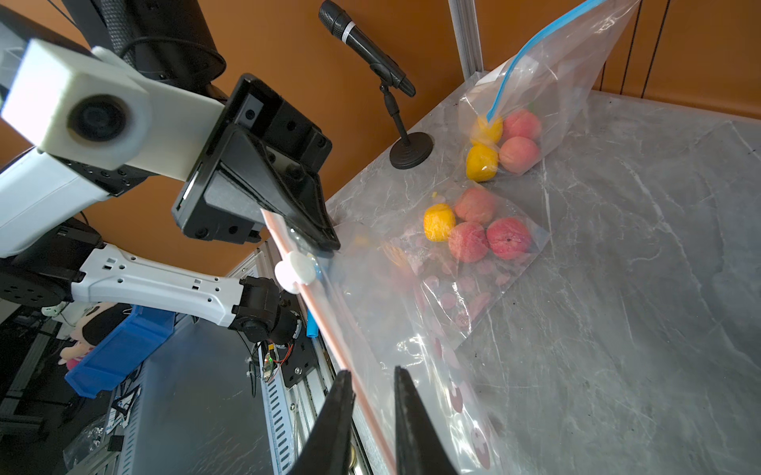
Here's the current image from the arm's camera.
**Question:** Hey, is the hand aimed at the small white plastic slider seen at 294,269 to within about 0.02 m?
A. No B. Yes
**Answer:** A.

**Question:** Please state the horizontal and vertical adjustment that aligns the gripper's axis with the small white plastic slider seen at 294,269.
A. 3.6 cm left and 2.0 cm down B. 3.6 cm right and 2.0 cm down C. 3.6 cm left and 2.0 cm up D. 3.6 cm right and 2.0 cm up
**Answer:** C.

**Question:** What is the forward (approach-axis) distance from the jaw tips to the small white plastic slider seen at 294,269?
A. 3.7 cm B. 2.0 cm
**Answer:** A.

